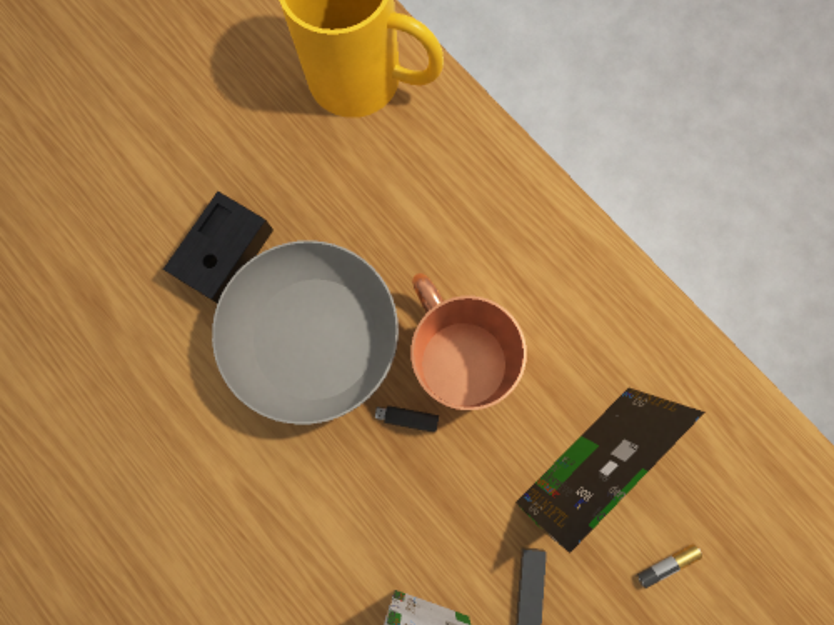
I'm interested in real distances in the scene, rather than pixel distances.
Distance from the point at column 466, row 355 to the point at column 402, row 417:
0.062 m
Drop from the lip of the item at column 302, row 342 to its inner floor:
0.037 m
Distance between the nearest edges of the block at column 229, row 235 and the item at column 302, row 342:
0.013 m
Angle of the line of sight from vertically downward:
11°
